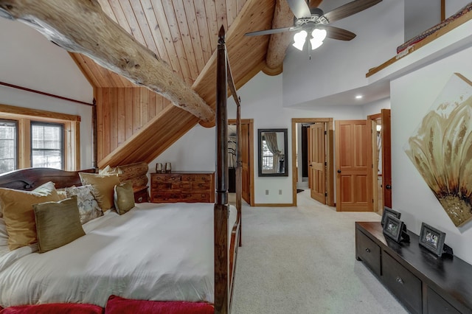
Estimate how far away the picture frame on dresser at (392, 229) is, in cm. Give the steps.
Opposite edges: (387, 214), (399, 242)
Real size ≈ 32.6 cm
Apparent size = √((399 − 387)² + (242 − 214)²) = 30 px
Focal length ≈ 210 px
Depth = focal length × real size ÷ apparent size = 210 × 32.6 ÷ 30 = 228.2 cm
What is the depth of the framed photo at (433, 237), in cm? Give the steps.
Opposite edges: (422, 222), (440, 256)
Real size ≈ 35.1 cm
Apparent size = √((440 − 422)² + (256 − 222)²) = 38 px
Depth = focal length × real size ÷ apparent size = 210 × 35.1 ÷ 38 = 194.0 cm
